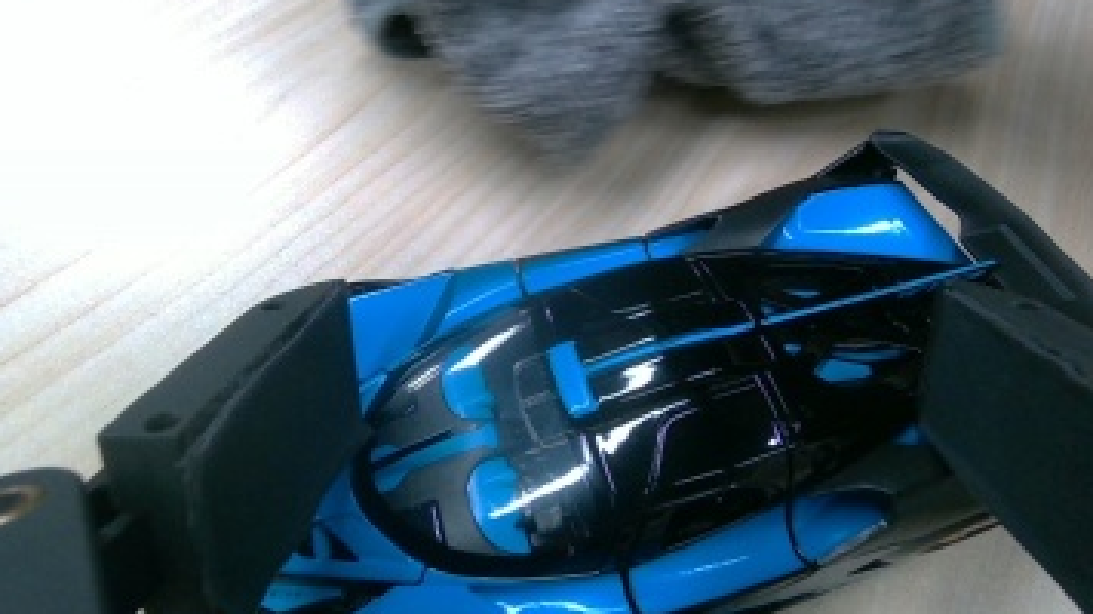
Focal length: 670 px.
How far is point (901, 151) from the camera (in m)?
0.126
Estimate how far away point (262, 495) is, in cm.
6.7
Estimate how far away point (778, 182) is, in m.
0.170
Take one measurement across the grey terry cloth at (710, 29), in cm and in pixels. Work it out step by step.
Real size ≈ 16.3 cm
Edges: (366, 29), (996, 29)
Size in the image = 996 − 366 = 630 px
